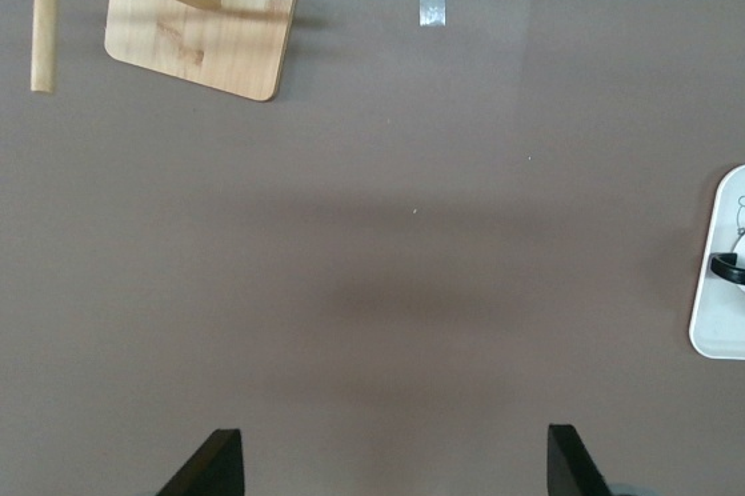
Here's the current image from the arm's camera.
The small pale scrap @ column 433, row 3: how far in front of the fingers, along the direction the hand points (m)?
0.344
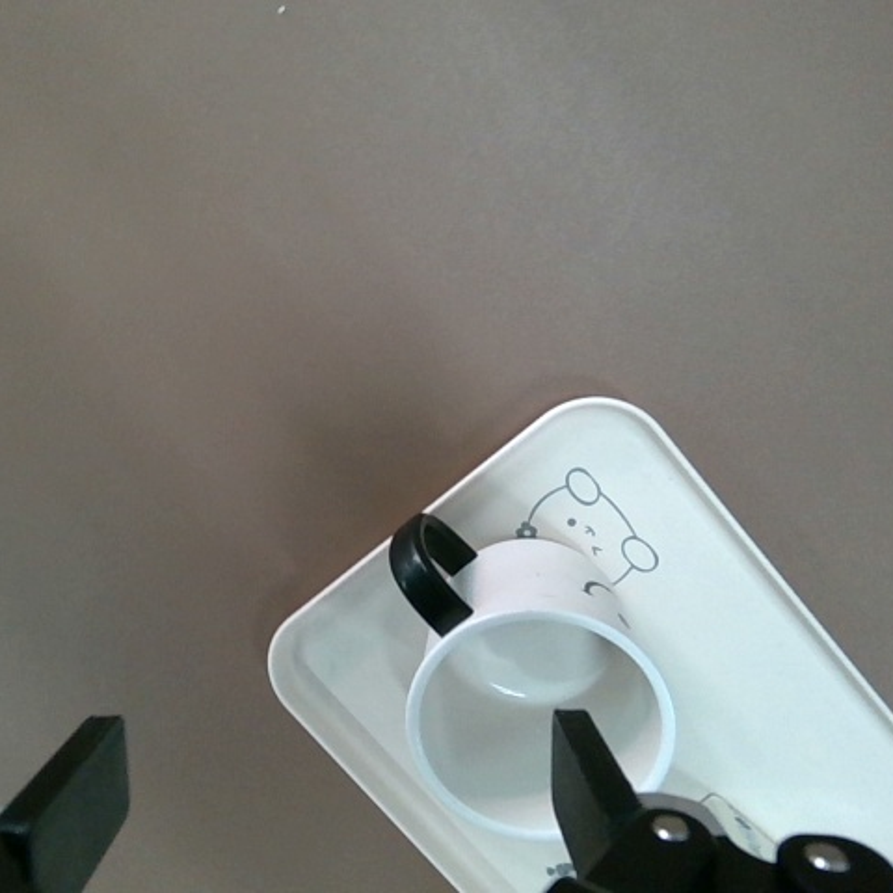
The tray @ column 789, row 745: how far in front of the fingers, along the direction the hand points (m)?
0.165
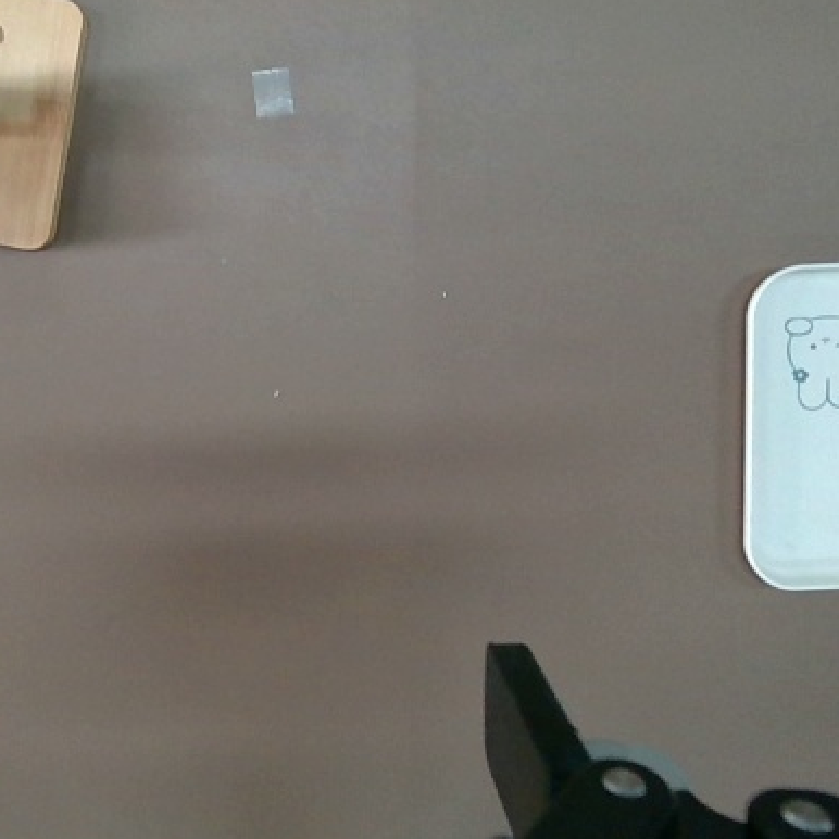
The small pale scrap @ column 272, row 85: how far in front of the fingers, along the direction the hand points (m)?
0.397
